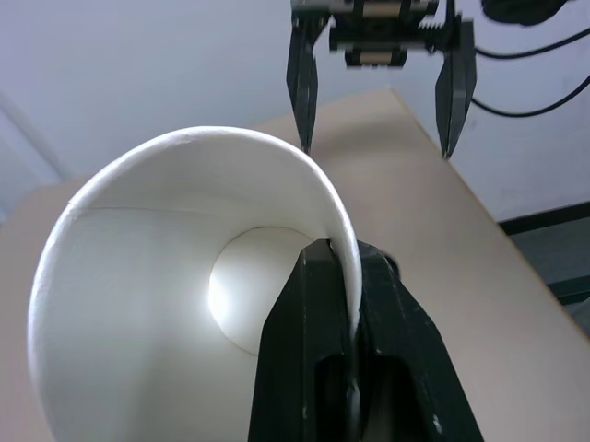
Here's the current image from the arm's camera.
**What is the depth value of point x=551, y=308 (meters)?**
0.315 m

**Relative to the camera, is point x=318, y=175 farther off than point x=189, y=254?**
no

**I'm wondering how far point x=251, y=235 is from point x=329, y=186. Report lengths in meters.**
0.072 m

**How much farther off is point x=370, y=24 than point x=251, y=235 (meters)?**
0.053 m

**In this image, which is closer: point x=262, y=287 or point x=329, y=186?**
point x=329, y=186

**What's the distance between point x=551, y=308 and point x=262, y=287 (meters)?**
0.303 m

